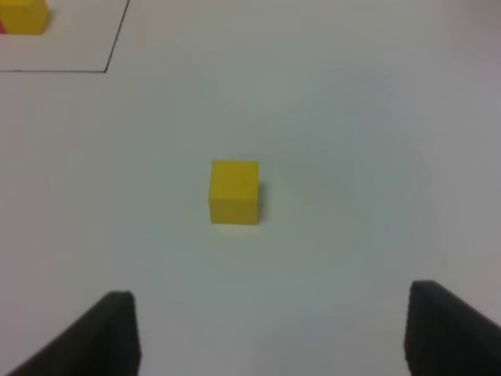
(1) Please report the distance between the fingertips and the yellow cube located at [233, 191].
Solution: Roughly 26.4 centimeters.
